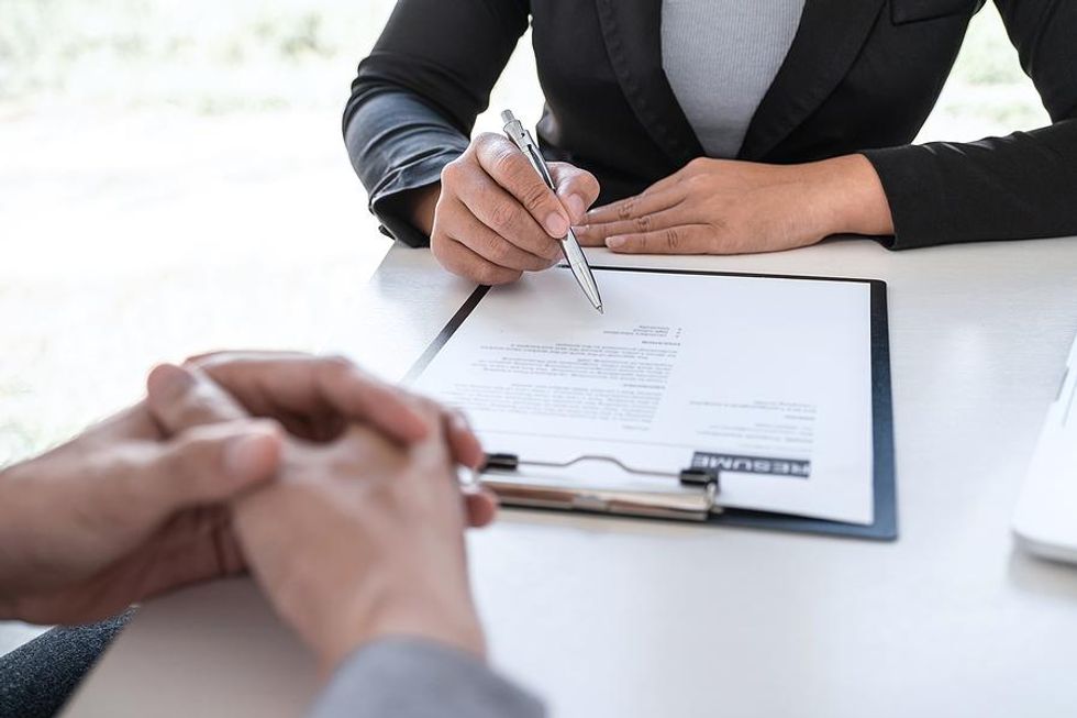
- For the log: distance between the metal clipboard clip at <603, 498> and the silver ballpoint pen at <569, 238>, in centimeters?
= 26.4
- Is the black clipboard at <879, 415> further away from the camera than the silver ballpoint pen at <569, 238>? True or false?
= False.
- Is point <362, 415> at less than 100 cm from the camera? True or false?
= True.
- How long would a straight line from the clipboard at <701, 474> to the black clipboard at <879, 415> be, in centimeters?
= 12.0
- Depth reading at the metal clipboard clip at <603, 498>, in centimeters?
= 85.7
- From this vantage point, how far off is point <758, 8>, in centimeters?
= 134.4
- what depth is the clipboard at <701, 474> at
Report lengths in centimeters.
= 86.5
